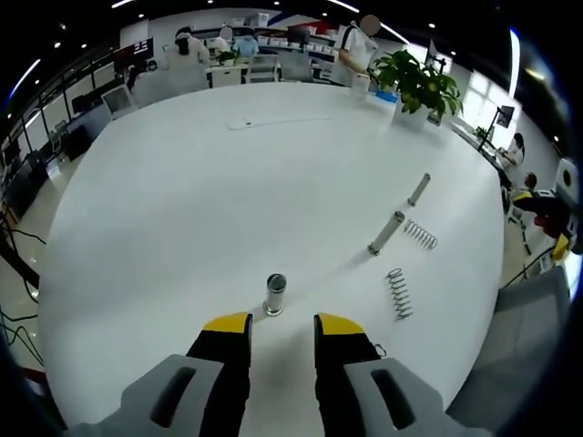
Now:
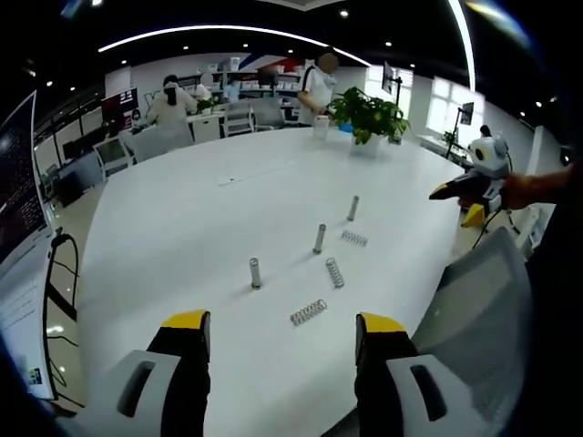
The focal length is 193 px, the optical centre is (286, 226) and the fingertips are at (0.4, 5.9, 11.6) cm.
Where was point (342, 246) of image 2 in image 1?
[403, 245]
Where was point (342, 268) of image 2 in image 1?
[408, 284]
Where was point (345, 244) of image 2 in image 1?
[408, 243]
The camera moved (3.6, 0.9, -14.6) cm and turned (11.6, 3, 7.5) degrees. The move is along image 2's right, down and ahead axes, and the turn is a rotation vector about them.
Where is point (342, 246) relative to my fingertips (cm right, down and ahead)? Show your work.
Same point in image 1: (403, 245)
Lens distortion: too large to triangulate
Depth by eye ~ 35.4 cm
Right of the camera ~ 10.6 cm
Down from the camera ~ 3.7 cm
From the fingertips = (right, down, depth) - fingertips = (10.6, 3.7, 35.4) - (0.4, 5.9, 11.6) = (10.2, -2.2, 23.8) cm
Between the fingers? no
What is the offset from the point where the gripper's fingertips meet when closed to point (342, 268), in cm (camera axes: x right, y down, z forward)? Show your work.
Same point in image 1: (408, 284)
Lens distortion: too large to triangulate
Depth by eye ~ 31.3 cm
Right of the camera ~ 9.5 cm
Down from the camera ~ 7.0 cm
From the fingertips = (right, down, depth) - fingertips = (9.5, 7.0, 31.3) - (0.4, 5.9, 11.6) = (9.1, 1.1, 19.7) cm
Between the fingers? no
